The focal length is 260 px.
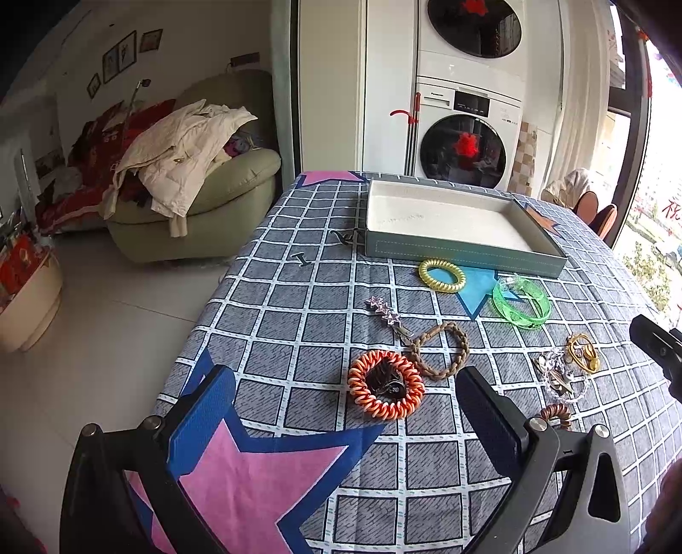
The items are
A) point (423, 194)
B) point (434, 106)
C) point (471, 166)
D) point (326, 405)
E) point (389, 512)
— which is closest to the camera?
point (389, 512)

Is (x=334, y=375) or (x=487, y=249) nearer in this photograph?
(x=334, y=375)

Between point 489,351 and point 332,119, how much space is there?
1.103m

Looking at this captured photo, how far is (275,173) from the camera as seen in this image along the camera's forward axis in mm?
1078

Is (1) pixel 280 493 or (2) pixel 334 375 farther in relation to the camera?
(2) pixel 334 375

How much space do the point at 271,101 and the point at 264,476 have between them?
4.617 feet

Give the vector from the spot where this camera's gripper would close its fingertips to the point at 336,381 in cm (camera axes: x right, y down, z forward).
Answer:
(-0.5, 3.4, 6.3)

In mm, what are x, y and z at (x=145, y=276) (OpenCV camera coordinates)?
(-1094, -82, 1154)

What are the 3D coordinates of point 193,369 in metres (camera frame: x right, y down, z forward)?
(-0.129, 0.067, 0.192)

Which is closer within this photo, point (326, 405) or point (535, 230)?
point (326, 405)

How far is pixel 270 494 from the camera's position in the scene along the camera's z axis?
12.7 centimetres

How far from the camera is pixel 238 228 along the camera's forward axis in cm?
100.7

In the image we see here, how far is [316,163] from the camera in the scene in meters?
1.111

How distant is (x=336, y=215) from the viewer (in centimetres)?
39.9

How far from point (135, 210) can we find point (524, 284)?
1.327 metres

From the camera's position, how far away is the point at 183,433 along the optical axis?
62 millimetres

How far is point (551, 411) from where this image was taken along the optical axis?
143mm

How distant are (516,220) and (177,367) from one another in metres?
0.555

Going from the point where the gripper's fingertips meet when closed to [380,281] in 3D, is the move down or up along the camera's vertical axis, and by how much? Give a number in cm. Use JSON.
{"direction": "up", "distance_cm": 4.6}

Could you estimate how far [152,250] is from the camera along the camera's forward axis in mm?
1005

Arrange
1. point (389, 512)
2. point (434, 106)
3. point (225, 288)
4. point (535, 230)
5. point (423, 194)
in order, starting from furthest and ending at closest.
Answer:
point (434, 106) → point (423, 194) → point (535, 230) → point (225, 288) → point (389, 512)

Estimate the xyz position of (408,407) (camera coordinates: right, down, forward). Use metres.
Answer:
(0.044, 0.079, 0.164)

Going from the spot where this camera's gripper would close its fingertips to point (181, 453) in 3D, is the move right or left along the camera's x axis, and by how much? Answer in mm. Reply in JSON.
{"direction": "left", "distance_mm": 49}

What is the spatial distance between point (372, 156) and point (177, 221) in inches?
41.57

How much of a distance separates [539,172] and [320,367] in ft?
5.857

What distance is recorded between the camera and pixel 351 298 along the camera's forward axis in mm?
259

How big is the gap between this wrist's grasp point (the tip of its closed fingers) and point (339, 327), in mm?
102
